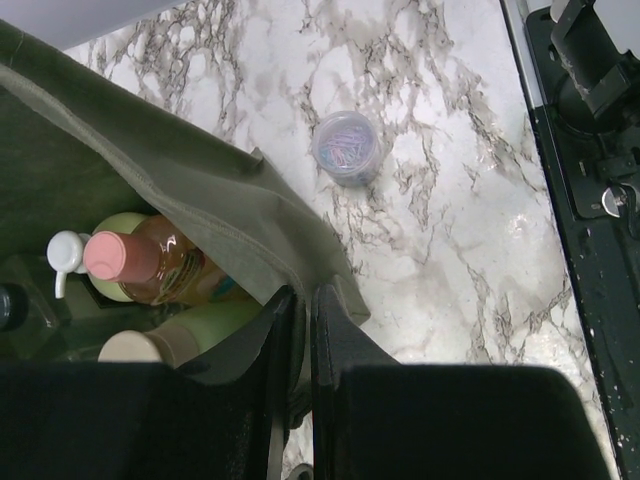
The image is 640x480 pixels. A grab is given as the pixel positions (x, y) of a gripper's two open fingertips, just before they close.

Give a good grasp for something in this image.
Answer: [[315, 176], [386, 129]]

